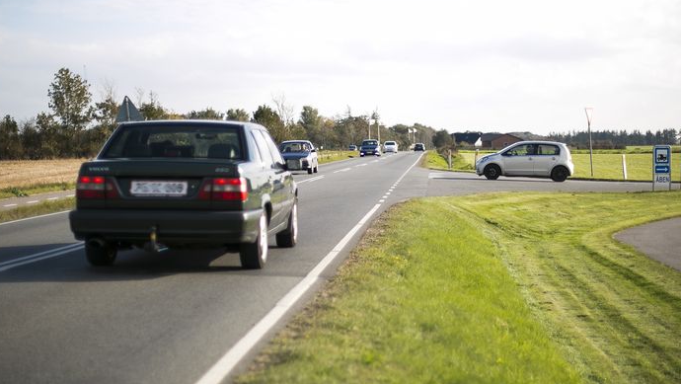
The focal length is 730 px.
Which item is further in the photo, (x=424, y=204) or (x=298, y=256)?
(x=424, y=204)

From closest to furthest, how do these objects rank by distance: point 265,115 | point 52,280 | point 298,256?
point 52,280 → point 298,256 → point 265,115

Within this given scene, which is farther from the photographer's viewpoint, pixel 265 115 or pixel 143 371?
pixel 265 115

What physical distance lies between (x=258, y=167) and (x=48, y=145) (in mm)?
61504

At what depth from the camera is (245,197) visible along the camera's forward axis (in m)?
7.96

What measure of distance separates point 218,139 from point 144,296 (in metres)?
2.49

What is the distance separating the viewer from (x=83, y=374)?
475 cm

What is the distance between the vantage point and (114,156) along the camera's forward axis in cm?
863

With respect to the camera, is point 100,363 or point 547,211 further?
point 547,211

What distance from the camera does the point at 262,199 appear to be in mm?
8634

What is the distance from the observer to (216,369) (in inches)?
191

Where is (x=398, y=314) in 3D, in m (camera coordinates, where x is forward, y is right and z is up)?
(6.68, 0.53, -1.12)

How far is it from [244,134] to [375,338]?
389 cm

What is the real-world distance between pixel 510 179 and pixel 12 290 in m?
30.1

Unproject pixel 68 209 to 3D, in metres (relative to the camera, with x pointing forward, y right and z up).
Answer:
(18.47, -6.81, -0.44)

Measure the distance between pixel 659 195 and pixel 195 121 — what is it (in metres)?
21.4

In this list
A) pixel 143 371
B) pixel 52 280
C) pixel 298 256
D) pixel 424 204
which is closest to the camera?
pixel 143 371

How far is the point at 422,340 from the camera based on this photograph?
19.7 feet

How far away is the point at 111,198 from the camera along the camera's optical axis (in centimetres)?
788

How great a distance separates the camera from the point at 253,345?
17.8 ft

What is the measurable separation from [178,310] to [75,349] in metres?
1.35

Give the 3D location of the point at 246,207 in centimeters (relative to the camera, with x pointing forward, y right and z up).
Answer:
(799, -103, -17)

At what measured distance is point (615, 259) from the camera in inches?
582
